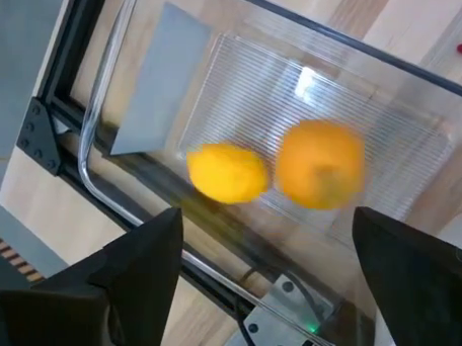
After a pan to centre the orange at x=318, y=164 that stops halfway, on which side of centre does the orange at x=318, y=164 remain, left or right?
Right
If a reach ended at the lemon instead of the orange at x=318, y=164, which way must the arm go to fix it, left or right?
Right
